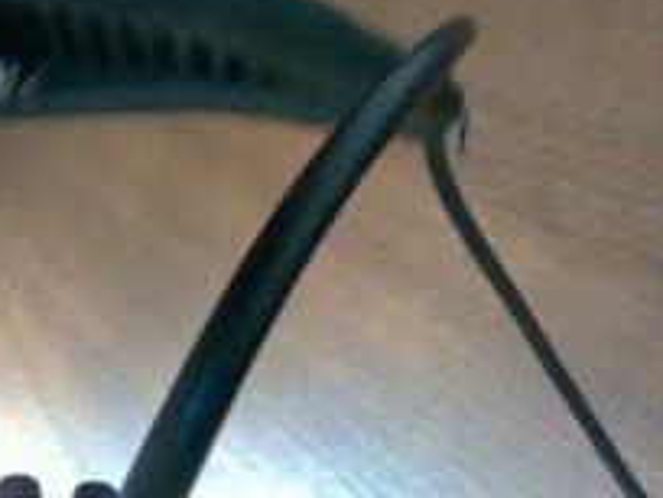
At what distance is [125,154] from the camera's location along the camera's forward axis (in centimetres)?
70.4

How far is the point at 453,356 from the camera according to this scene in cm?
45.4

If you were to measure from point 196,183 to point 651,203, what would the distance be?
28.9cm

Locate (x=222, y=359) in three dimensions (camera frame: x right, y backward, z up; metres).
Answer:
(-0.010, -0.093, -0.009)

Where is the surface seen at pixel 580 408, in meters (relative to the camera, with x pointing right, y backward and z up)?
(0.082, -0.404, -0.054)

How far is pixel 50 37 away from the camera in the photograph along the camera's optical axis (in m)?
0.143

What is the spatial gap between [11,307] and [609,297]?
0.482m

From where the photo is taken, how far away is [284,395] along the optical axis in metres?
0.519

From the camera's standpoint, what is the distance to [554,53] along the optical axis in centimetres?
46.1

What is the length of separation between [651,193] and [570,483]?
10.5cm

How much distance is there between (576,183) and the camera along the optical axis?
43.5cm

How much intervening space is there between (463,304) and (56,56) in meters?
0.326

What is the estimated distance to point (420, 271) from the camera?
0.478 metres

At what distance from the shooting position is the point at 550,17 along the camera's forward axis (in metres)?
0.468

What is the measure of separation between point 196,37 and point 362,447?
0.373 metres

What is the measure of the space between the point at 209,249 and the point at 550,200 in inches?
8.52

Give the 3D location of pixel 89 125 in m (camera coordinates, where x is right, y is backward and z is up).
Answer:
(-0.175, -0.754, 0.089)

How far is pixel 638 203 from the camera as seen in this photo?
413 millimetres
